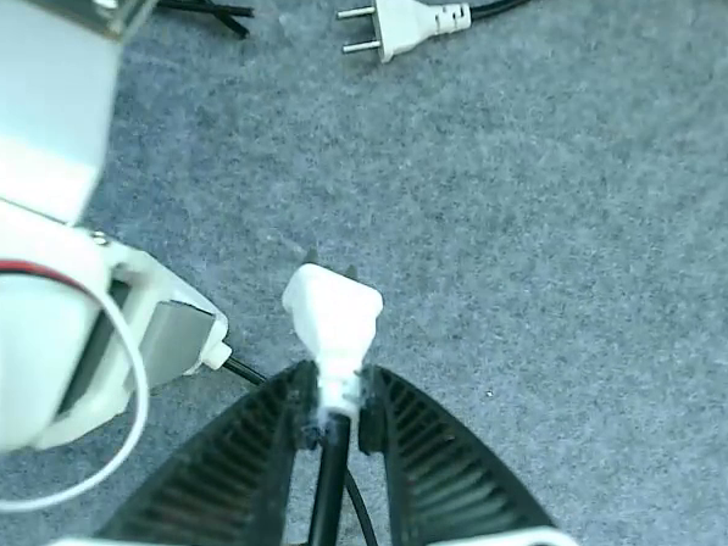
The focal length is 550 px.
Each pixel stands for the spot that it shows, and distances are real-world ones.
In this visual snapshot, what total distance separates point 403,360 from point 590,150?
120 mm

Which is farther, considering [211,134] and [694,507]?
[694,507]

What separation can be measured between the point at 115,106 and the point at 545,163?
0.575 feet

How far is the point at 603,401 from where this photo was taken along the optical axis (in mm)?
253

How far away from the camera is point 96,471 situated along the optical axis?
0.24 meters

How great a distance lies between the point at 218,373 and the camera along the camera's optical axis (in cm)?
23.8

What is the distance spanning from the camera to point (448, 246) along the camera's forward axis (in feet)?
0.77

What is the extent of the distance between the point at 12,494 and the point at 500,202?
0.25 metres

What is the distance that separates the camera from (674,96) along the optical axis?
231mm

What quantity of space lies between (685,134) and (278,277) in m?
0.18

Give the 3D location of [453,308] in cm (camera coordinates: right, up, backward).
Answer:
(3.9, -1.6, -24.1)

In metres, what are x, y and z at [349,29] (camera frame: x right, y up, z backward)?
(-0.006, 0.096, -0.219)

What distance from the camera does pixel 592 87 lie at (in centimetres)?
22.9

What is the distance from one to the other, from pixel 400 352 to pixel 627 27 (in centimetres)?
16.4

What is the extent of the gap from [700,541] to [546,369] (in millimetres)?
126

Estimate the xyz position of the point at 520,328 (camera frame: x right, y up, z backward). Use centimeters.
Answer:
(7.0, -2.5, -24.4)

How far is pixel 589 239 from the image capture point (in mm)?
239

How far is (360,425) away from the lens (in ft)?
0.42

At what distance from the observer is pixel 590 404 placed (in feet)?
0.83

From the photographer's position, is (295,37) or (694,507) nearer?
(295,37)
